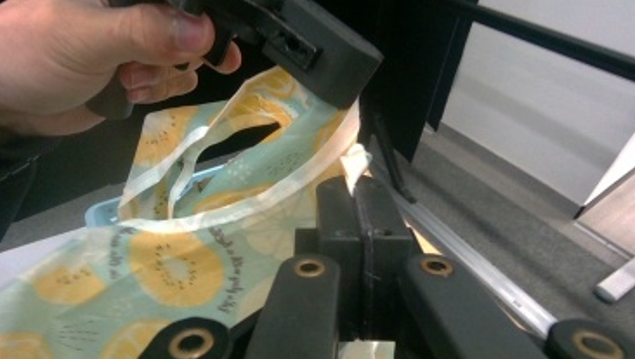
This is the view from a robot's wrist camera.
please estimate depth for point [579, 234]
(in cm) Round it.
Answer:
approx. 151cm
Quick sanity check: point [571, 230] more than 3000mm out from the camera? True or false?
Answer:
false
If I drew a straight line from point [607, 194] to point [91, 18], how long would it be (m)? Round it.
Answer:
approx. 2.10m
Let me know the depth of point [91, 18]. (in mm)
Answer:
approx. 147mm
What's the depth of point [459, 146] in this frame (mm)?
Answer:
approx. 1933mm
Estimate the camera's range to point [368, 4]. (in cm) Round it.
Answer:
approx. 133cm
